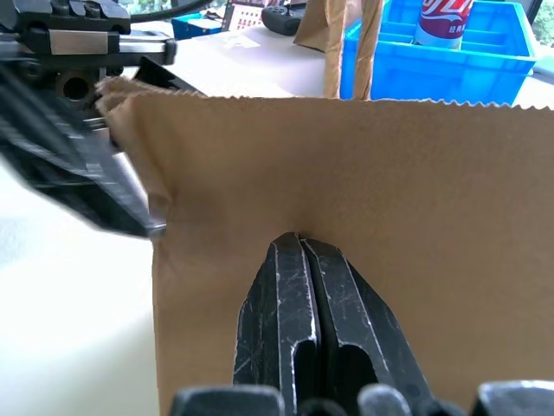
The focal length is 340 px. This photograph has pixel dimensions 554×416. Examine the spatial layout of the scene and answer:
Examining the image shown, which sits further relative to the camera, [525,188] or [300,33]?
[300,33]

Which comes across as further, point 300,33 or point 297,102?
point 300,33

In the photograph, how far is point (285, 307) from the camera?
0.062 meters

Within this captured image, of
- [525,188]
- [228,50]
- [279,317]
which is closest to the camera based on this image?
[279,317]

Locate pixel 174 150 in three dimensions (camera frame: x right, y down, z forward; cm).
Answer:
(-2.6, -1.5, 9.1)

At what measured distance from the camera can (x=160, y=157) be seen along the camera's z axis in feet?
0.303

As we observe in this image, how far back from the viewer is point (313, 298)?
0.065m

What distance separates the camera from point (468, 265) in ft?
0.309

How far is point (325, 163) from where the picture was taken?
3.47 inches

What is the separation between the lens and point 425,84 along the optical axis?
0.386 metres

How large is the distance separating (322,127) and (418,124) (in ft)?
0.073

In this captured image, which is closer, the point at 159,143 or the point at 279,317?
the point at 279,317

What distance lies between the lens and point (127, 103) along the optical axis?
0.084m

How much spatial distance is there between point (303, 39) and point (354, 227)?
23.74 inches

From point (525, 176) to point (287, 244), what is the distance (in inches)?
2.33

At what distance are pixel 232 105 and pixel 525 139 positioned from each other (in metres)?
0.069

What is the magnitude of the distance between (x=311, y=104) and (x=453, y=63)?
361mm

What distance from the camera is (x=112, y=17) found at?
0.135m

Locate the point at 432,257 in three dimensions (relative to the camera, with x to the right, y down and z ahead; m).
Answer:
(0.044, 0.014, 0.094)

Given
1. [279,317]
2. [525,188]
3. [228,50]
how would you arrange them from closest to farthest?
[279,317] < [525,188] < [228,50]

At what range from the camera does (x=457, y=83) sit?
0.374 m

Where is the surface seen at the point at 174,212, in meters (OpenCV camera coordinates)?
(-0.029, 0.001, 0.101)

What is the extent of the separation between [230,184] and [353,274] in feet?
0.135
